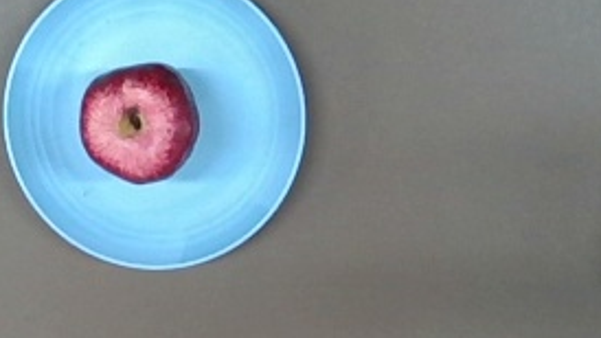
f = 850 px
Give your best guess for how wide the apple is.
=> 7.0 centimeters.
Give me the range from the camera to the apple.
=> 49.5 centimeters.
